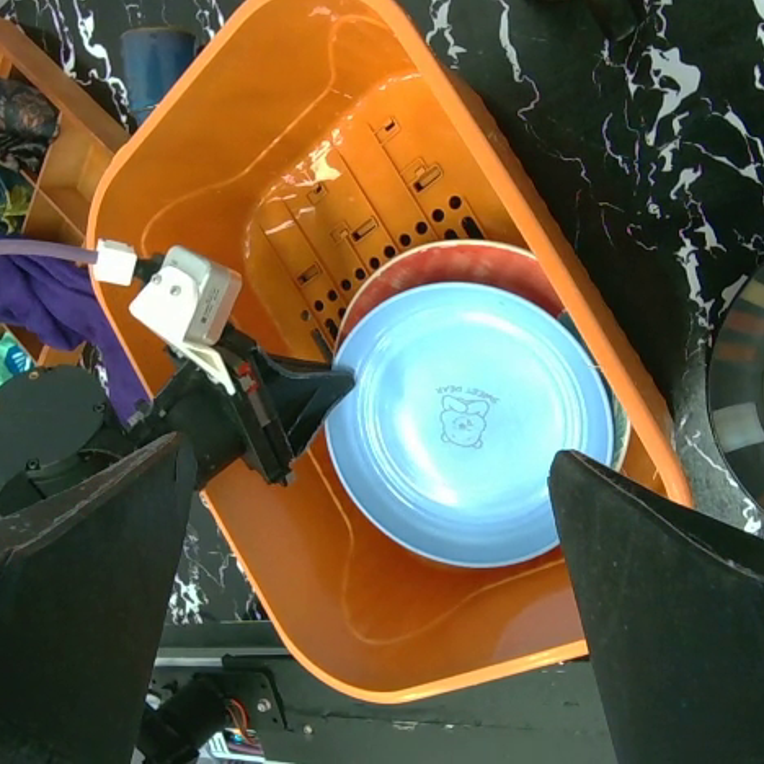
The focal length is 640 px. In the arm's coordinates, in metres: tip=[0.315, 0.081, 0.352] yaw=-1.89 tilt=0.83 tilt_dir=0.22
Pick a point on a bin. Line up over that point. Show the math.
Bin: pixel (317, 544)
Spot straight below the gripper: (613, 328)
Error right in the picture: about -0.188 m
Error up in the picture: about -0.161 m
Picture right, in the arm's axes = (cos(yaw), sin(yaw)) = (cos(-1.89), sin(-1.89)) = (-0.314, -0.949)
Picture up, in the arm's axes = (-sin(yaw), cos(yaw)) = (0.949, -0.314)
Move = error right * picture right + error up * picture up = -0.188 * (-0.314, -0.949) + (-0.161) * (0.949, -0.314) = (-0.094, 0.229) m
Target = tip + move = (0.315, 0.081) + (-0.094, 0.229) = (0.221, 0.310) m
Length of the move = sqrt((-0.094)^2 + 0.229^2) = 0.248 m
Already lined up (within 0.02 m)? 0.248 >= 0.02, so no
